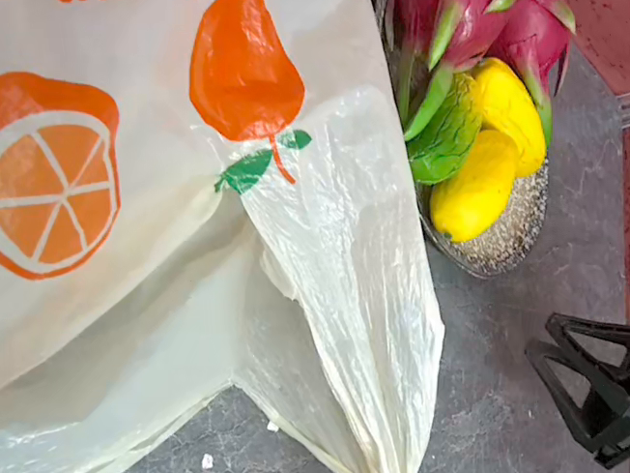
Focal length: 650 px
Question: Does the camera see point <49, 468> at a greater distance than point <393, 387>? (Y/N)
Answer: N

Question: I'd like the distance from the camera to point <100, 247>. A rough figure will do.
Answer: 19 cm

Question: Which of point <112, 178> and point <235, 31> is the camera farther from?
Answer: point <235, 31>

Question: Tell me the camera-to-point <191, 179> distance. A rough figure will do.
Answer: 23 cm

